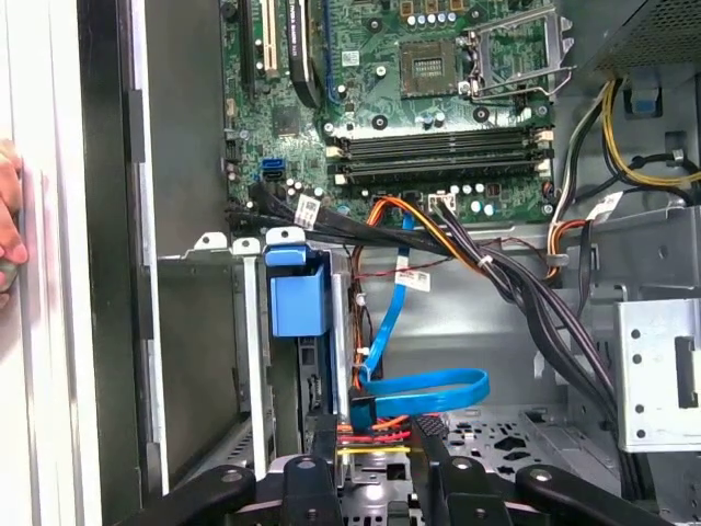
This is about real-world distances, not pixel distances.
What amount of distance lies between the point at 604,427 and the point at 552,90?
0.231 m

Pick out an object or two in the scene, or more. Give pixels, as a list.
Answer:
- flat blue data cable [422,392]

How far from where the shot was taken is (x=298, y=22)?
264mm

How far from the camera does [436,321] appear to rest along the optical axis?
1.122 ft

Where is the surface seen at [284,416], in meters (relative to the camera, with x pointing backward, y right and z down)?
(-0.197, -0.029, 0.068)

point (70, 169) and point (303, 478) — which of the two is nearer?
point (303, 478)

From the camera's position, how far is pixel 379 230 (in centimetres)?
26.6

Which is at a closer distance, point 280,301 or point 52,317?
point 280,301

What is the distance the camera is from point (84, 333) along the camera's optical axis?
0.370 meters

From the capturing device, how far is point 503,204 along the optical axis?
1.049ft

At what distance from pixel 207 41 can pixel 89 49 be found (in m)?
0.148

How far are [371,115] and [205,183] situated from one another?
0.135 m

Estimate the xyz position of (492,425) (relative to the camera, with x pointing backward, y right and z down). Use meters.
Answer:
(-0.320, 0.107, 0.117)

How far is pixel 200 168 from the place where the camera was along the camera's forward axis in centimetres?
28.1

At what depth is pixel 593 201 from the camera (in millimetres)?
320

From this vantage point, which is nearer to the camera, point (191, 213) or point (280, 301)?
point (280, 301)

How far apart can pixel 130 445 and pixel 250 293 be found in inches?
3.16

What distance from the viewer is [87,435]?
0.370m
